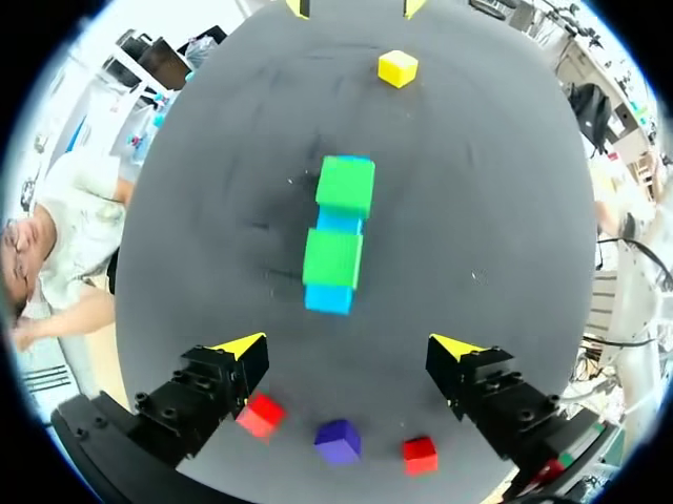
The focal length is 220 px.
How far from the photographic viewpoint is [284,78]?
0.199m

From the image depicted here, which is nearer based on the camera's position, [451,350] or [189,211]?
[451,350]

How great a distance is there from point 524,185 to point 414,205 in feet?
0.431

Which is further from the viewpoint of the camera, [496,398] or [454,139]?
[454,139]

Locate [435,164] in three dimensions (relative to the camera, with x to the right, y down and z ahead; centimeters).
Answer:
(8.0, -8.3, 17.5)

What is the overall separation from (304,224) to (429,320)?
131 millimetres

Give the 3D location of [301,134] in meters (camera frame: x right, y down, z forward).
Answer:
(-0.044, -0.119, 0.189)

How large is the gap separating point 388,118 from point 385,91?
4.1cm

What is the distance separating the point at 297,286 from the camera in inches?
7.03

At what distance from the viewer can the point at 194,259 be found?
19.0 centimetres

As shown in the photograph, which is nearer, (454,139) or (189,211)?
(454,139)

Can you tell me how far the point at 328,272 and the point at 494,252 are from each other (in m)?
0.150

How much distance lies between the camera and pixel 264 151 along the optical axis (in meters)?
0.192

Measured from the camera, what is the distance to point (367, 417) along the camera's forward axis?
0.537 ft

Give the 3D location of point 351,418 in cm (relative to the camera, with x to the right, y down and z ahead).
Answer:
(0.5, 15.0, 16.5)

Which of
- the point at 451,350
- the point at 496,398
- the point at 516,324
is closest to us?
the point at 496,398

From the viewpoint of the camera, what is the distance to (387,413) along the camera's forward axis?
162 mm

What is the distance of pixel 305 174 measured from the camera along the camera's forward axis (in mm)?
185

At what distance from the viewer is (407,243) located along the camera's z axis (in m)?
0.173

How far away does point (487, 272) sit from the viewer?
0.165 metres

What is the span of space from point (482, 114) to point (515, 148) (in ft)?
0.174

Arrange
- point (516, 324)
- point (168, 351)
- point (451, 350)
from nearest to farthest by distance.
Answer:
point (451, 350)
point (516, 324)
point (168, 351)

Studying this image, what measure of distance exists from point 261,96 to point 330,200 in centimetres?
20.3
